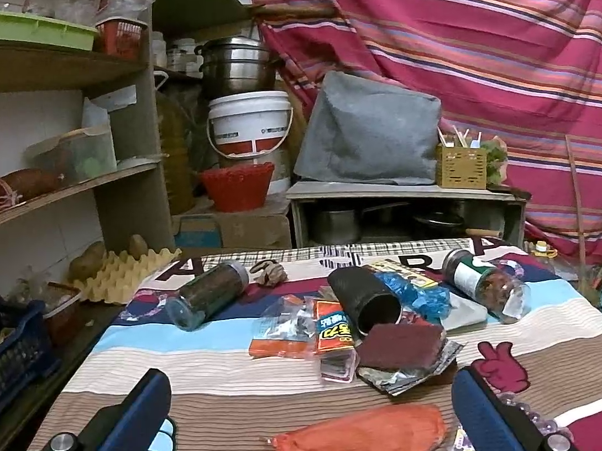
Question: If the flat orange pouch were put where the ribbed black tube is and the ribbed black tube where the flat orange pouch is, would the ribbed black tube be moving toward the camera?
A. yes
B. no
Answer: A. yes

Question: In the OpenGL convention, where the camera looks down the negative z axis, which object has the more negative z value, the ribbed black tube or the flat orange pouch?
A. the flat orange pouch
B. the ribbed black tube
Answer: B. the ribbed black tube

